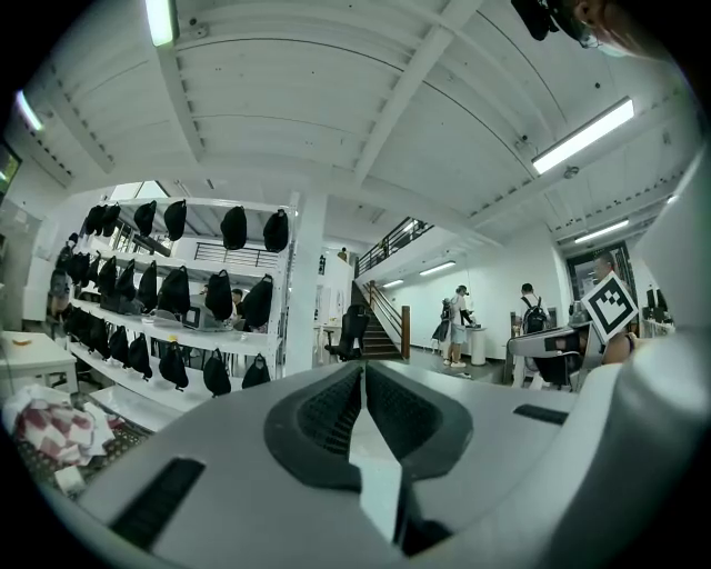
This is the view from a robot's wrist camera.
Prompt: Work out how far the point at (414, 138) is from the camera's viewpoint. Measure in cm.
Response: Roughly 128 cm.

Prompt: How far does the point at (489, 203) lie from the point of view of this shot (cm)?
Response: Roughly 201 cm.

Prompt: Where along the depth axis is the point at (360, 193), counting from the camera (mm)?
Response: Roughly 1824 mm.

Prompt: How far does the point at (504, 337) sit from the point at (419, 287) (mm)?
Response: Roughly 2903 mm.

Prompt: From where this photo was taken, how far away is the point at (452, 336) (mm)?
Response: Roughly 2824 mm.

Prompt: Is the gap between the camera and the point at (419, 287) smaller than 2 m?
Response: No.

